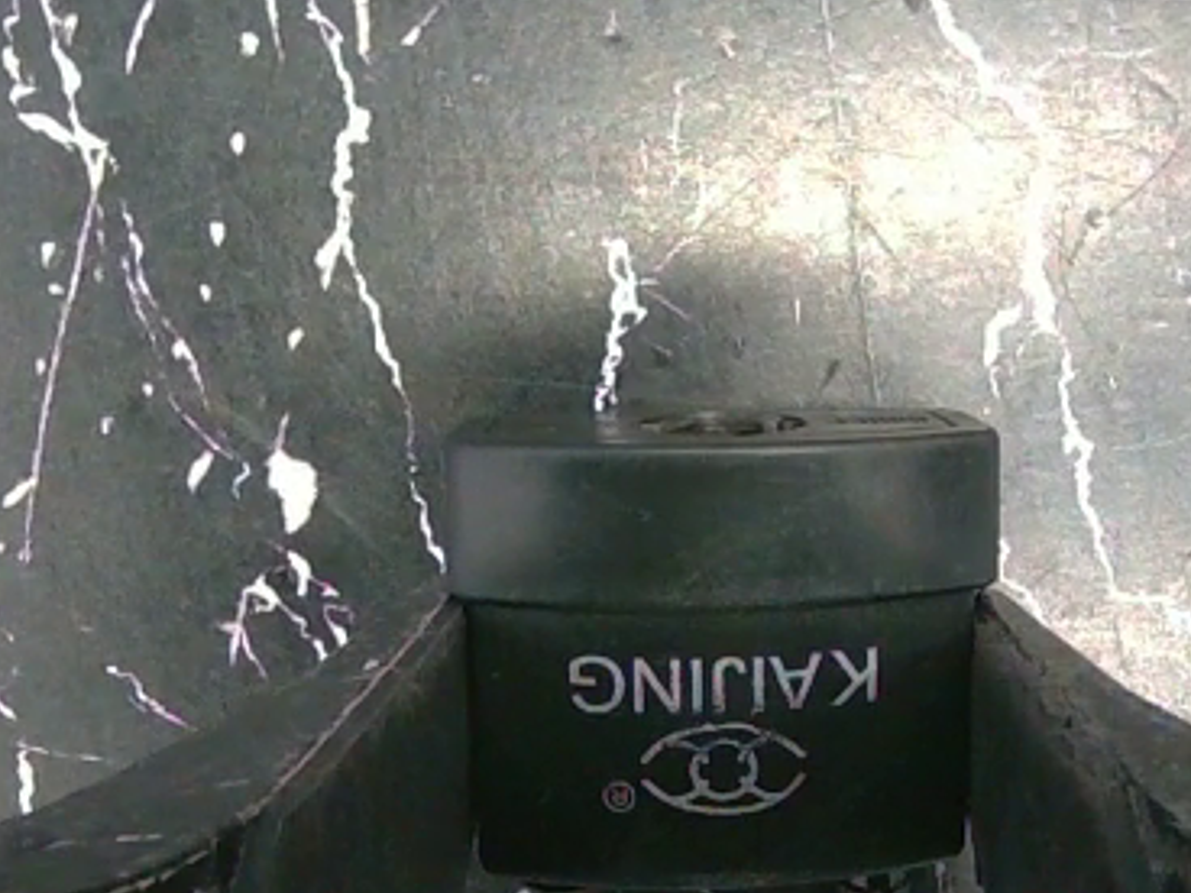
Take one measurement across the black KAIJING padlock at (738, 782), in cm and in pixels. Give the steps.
Real size ~ 5.1 cm
Opposite edges: (474, 782), (966, 782)
Size in the image = 966 - 474 = 492 px
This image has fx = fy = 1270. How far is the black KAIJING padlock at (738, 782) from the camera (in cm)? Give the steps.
Distance = focal length * real size / size in the image = 1270 * 5.1 / 492 = 13.2 cm
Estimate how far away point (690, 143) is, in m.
0.147
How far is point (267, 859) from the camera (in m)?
0.076
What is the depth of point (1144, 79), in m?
0.149
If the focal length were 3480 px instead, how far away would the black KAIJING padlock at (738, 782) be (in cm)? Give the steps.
Distance = focal length * real size / size in the image = 3480 * 5.1 / 492 = 36.1 cm
